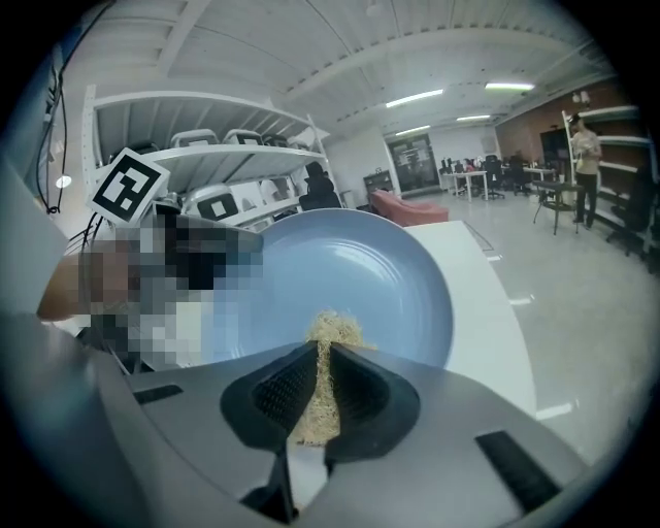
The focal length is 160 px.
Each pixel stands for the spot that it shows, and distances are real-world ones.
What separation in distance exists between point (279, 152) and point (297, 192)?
0.972 metres

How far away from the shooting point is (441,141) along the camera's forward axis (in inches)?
139.88

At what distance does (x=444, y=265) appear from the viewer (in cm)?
25.0

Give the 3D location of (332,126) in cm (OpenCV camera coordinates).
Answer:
(20.3, -366.2, 322.5)

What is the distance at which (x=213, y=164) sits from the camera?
790mm

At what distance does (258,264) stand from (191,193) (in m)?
0.941

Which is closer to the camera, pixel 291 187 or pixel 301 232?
pixel 301 232

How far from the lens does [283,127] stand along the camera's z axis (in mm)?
1306

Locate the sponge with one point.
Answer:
[331,331]

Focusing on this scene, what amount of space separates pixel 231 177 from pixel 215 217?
0.632 metres

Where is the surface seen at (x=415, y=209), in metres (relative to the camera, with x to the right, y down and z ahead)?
(0.795, -0.509, 1.217)

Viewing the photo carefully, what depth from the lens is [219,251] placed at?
147 millimetres

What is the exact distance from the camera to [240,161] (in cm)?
94.0

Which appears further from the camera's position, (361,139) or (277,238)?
(361,139)

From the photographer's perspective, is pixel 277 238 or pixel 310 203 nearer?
pixel 277 238

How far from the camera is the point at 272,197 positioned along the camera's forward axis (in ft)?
8.314

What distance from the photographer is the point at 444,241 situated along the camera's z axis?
0.314m

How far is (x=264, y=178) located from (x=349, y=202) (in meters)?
4.049
